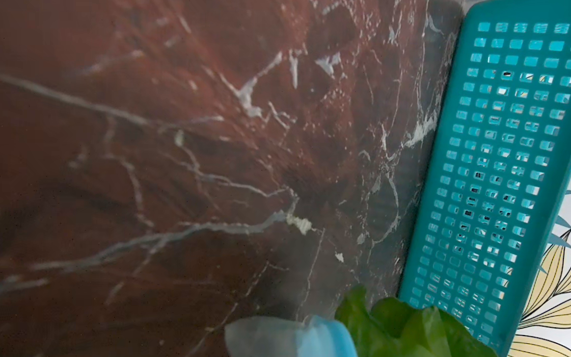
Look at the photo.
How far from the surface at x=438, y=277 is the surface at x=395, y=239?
72 millimetres
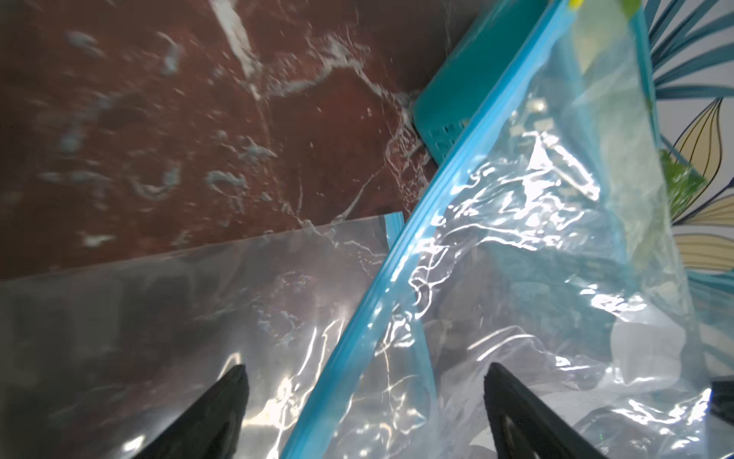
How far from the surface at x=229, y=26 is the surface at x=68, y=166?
87 millimetres
